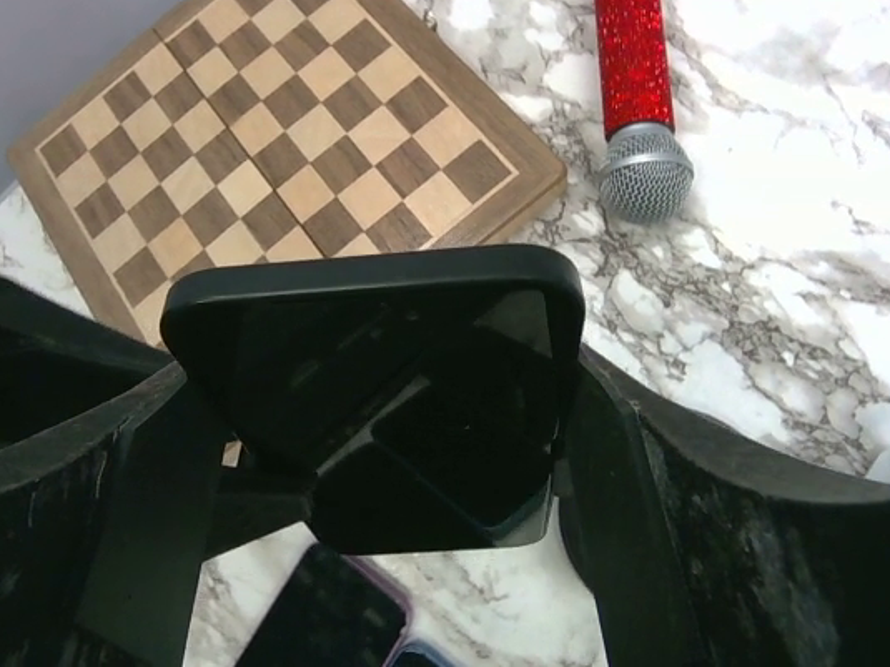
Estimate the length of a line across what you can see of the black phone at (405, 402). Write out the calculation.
Physical span ≈ 7.1 cm
Endpoints: (227, 418), (572, 389)
Span in the image = √((572 - 227)² + (418 - 389)²) = 346 px
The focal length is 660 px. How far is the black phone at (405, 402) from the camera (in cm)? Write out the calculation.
Distance = focal length × physical span / span in the image = 660 × 7.1 / 346 = 13.5 cm
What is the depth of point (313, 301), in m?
0.106
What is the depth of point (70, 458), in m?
0.085
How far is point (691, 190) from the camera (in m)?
0.385
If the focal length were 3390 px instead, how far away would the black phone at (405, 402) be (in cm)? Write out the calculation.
Distance = focal length × physical span / span in the image = 3390 × 7.1 / 346 = 69.6 cm
